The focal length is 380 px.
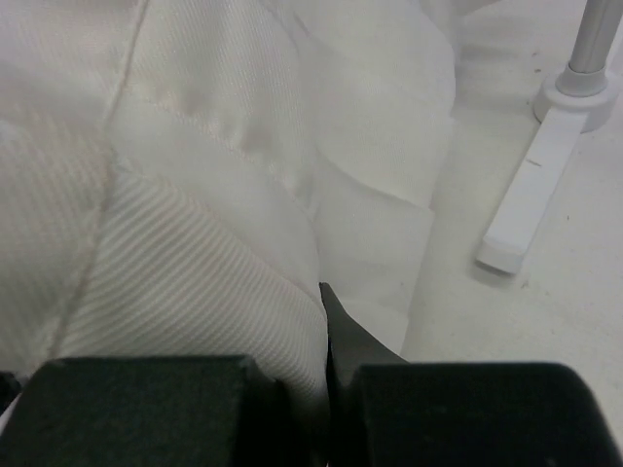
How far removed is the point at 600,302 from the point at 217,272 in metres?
0.265

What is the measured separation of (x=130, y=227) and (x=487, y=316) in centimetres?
24.6

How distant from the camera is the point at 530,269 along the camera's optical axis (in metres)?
0.265

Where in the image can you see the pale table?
(544, 351)

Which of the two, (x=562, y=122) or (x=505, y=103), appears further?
(x=505, y=103)

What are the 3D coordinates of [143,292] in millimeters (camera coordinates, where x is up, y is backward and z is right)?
(-9, -64, -30)

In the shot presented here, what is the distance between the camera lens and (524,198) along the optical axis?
276 mm

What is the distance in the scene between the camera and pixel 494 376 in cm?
3.3

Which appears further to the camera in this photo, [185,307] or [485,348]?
[485,348]

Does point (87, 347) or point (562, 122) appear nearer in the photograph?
point (87, 347)

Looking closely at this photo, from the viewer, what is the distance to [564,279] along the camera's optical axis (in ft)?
0.838

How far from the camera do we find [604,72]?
0.961 ft

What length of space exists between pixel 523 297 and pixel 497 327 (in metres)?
0.028

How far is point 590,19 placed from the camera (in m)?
0.265

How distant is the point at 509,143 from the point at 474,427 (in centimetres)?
34.7

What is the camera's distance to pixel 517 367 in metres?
0.034

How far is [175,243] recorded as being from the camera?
0.222 feet

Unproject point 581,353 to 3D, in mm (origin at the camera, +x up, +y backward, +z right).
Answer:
(-69, -229, 159)
